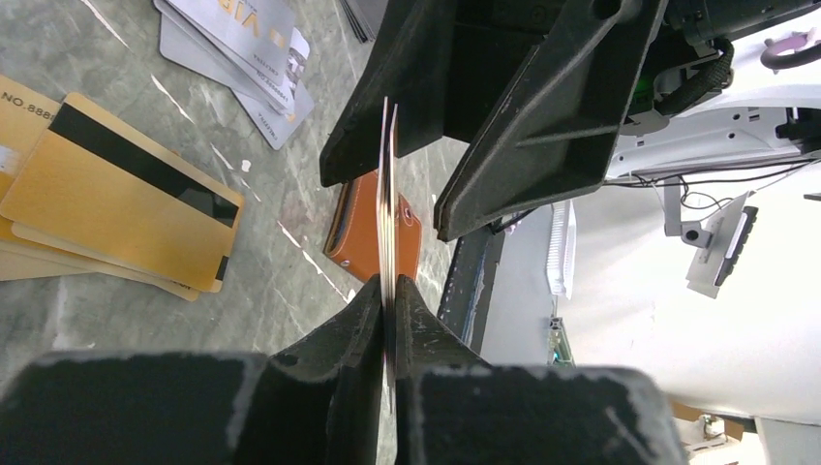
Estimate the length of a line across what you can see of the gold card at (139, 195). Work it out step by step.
Real size ≈ 5.6 cm
Endpoints: (100, 259), (167, 150)
Size in the image = sqrt((167 - 100)^2 + (259 - 150)^2) = 128 px
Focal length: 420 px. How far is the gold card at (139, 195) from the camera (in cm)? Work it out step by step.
Distance = focal length * real size / size in the image = 420 * 5.6 / 128 = 18.4 cm
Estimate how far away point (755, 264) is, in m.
1.251
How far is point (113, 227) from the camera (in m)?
0.167
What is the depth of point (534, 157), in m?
0.141
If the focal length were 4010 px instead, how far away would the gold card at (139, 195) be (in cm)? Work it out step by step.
Distance = focal length * real size / size in the image = 4010 * 5.6 / 128 = 175.4 cm
